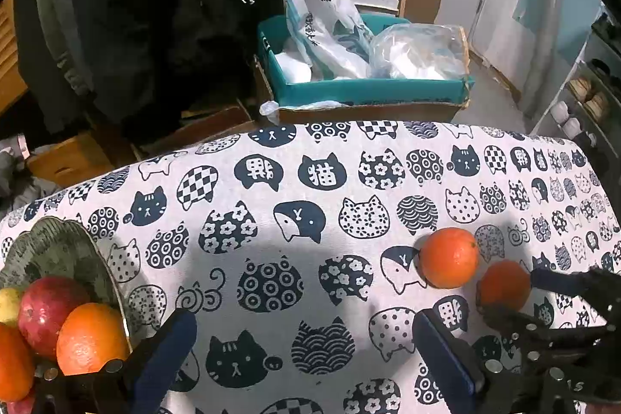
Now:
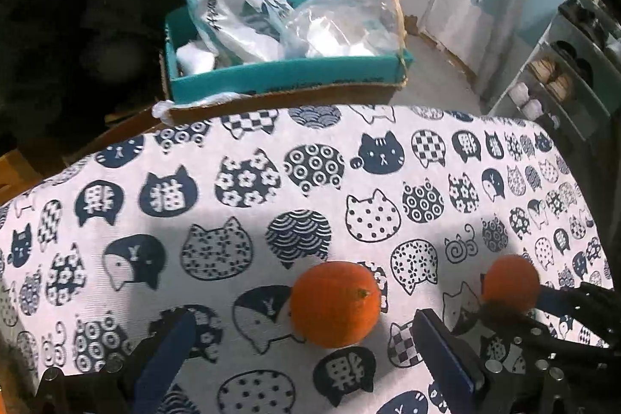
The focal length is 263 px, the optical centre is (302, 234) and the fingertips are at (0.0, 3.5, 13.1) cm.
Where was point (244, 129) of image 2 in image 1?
[375, 132]
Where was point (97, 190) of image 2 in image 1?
[258, 161]
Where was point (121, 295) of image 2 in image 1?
[291, 244]
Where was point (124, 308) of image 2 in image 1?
[295, 255]
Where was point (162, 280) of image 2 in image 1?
[324, 236]
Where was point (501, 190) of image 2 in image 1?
[545, 196]
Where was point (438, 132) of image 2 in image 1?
[501, 148]
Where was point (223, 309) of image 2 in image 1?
[373, 259]
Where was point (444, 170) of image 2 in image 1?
[506, 176]
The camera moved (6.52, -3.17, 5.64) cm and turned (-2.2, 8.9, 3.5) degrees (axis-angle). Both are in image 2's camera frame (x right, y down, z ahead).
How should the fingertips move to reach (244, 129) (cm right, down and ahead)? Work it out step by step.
Same point in image 1: (375, 132)
Lens distortion: too large to triangulate
Estimated depth ~ 16.6 cm
Right of the camera ~ -4.0 cm
Down from the camera ~ -7.2 cm
Offset = (right, down, depth) - fingertips = (-4.0, -7.2, 16.6) - (0.0, 3.5, 13.1) = (-4.0, -10.7, 3.5) cm
Is that point where the fingertips would close? no
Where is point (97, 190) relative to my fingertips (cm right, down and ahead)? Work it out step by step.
Same point in image 1: (258, 161)
Lens distortion: too large to triangulate
Estimated depth ~ 13.0 cm
Right of the camera ~ -13.4 cm
Down from the camera ~ -2.9 cm
Offset = (right, down, depth) - fingertips = (-13.4, -2.9, 13.0) - (0.0, 3.5, 13.1) = (-13.4, -6.4, -0.1) cm
Is that point where the fingertips would close? no
